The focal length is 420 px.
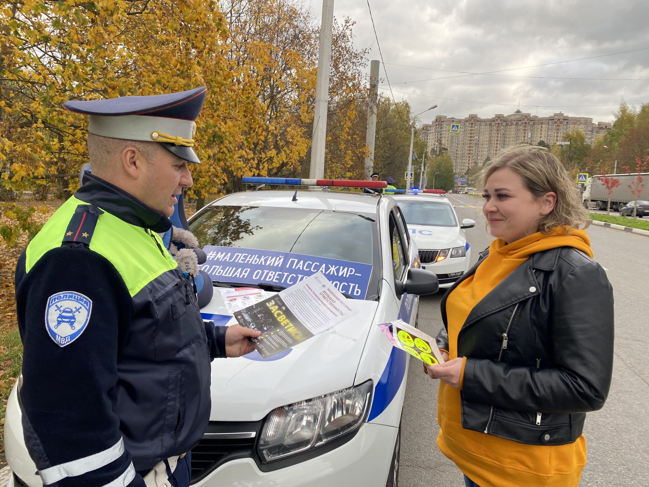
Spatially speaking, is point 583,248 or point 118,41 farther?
point 118,41

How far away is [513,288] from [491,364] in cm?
26

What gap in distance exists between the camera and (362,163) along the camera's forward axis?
1689cm

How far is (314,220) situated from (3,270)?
732cm

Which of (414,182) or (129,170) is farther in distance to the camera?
(414,182)

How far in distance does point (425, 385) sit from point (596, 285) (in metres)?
2.82

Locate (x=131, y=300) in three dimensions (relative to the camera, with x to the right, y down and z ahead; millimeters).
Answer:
(-432, 128, 937)

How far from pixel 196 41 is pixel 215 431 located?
5.28 meters

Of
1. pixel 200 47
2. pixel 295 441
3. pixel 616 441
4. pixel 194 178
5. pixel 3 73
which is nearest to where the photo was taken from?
pixel 295 441

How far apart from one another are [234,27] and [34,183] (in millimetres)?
7066

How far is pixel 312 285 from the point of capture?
181 cm

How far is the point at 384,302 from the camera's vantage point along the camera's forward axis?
2404mm

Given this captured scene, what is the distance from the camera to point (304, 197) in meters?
3.42

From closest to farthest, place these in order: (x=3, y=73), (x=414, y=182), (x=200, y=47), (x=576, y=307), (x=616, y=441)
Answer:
(x=576, y=307) → (x=616, y=441) → (x=3, y=73) → (x=200, y=47) → (x=414, y=182)

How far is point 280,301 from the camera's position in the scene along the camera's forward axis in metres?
1.74

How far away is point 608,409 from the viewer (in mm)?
3557

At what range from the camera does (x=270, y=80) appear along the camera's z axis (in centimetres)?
1099

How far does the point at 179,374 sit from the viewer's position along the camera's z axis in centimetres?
105

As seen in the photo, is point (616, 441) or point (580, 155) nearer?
point (616, 441)

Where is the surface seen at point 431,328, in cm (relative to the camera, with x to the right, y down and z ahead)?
(133, 105, 520)

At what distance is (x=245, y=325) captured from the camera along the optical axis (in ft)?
5.32

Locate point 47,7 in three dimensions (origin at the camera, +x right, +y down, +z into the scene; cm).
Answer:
(-277, -236, 419)

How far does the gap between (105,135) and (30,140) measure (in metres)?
4.56
